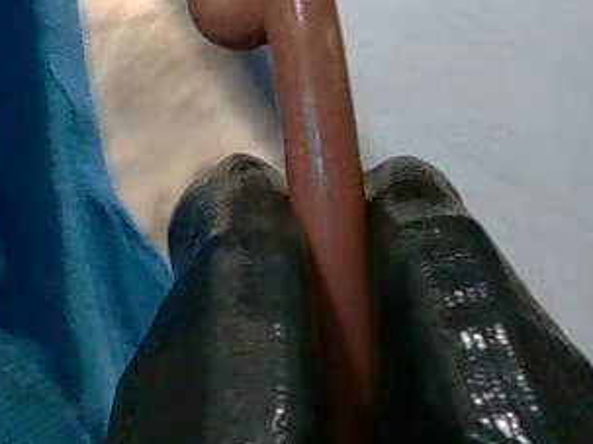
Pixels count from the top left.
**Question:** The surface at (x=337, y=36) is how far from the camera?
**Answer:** Roughly 8.7 cm

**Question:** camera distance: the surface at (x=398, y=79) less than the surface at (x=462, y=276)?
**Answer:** No

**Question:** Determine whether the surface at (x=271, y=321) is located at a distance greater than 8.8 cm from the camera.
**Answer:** No

